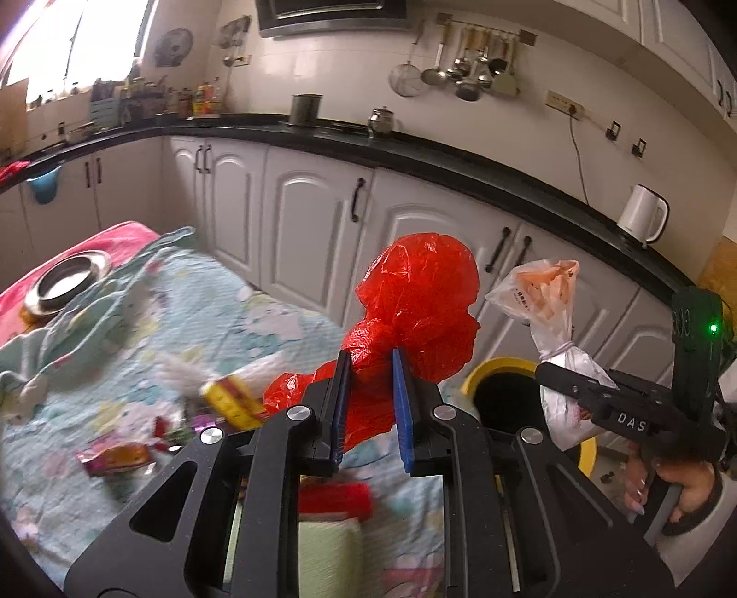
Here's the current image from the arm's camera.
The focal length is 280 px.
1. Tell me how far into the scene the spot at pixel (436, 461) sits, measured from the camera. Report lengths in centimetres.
Estimated at 6.6 centimetres.
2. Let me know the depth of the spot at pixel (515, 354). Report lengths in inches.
Its depth is about 29.3 inches.
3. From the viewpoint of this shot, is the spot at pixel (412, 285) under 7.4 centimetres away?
No.
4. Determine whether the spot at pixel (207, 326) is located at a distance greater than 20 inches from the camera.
No.
